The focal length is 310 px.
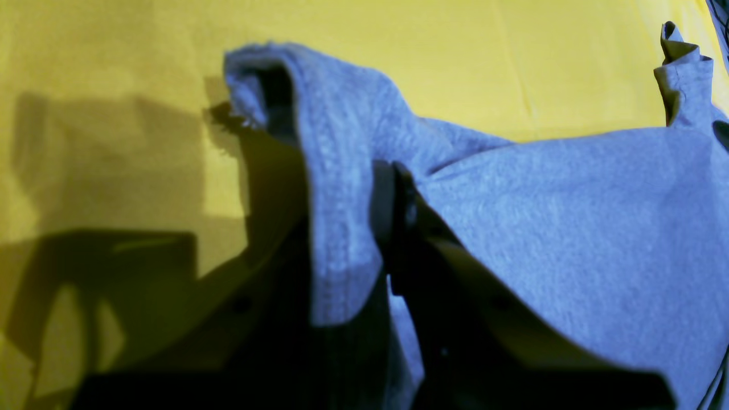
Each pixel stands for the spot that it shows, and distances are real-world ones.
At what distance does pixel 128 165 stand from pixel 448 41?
0.156 m

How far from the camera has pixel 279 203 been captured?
4.39 inches

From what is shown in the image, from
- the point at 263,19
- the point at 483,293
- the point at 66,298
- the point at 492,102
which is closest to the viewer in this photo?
the point at 483,293

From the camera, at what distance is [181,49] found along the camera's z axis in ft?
0.353

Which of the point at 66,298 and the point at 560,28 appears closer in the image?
the point at 66,298

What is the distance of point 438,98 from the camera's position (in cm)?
15.7

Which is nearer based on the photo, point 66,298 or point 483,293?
point 483,293

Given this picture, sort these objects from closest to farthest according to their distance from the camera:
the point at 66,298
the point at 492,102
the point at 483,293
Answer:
the point at 483,293 → the point at 66,298 → the point at 492,102

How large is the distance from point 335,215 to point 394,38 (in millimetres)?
110

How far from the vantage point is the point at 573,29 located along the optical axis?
222 mm

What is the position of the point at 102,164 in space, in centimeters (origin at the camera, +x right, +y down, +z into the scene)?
(-8.3, -1.3, 9.5)

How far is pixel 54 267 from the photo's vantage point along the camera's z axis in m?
0.087

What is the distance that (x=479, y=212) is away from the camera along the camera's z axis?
14.5 cm

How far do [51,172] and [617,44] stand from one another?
35.6cm

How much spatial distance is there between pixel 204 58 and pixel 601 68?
268 millimetres

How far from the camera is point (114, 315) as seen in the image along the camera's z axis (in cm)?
9.1

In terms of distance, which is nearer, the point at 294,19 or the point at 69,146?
the point at 69,146

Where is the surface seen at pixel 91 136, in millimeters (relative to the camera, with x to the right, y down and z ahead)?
(-86, -22, 94)

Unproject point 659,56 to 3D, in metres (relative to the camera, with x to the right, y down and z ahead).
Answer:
(0.258, -0.135, 0.271)

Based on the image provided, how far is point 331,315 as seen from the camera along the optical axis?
3.19 inches

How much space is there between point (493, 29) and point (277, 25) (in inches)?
5.07

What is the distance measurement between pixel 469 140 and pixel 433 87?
1.31 inches

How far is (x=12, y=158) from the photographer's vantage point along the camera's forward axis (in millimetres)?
86
